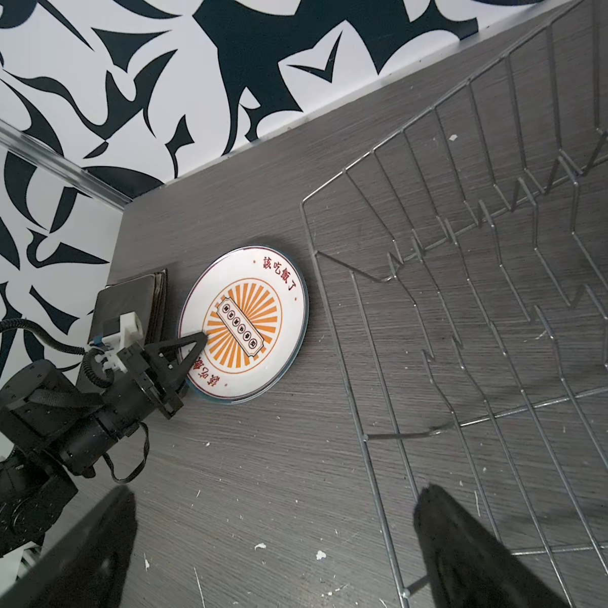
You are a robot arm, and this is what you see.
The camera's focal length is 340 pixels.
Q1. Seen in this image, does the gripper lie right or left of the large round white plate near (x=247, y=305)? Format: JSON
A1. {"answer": "right"}

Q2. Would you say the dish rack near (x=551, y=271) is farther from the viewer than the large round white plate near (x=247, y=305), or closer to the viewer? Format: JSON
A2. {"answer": "closer"}

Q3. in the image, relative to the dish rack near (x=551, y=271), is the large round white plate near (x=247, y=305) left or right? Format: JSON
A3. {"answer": "left"}

